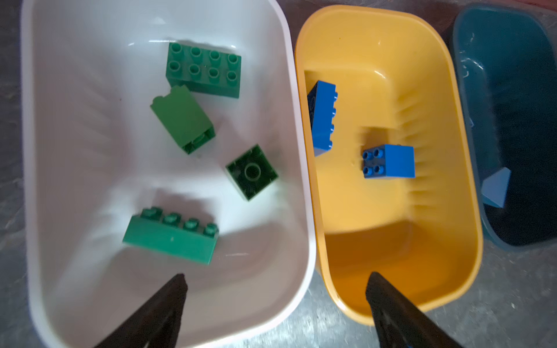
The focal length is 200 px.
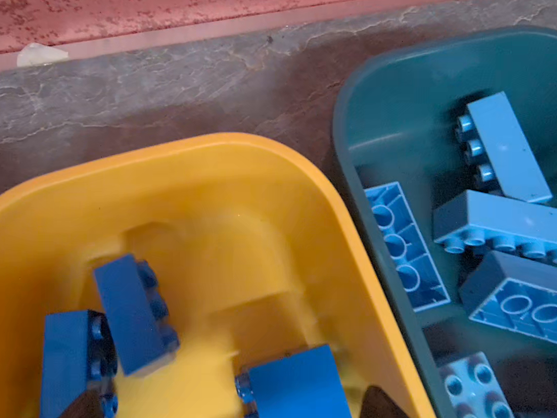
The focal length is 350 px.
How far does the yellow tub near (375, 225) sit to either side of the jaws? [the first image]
0.118 m to the right

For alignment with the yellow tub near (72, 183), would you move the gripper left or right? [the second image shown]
left

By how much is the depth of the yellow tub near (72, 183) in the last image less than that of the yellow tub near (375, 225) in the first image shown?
0.083 m

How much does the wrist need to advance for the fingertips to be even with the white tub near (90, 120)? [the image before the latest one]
0.087 m

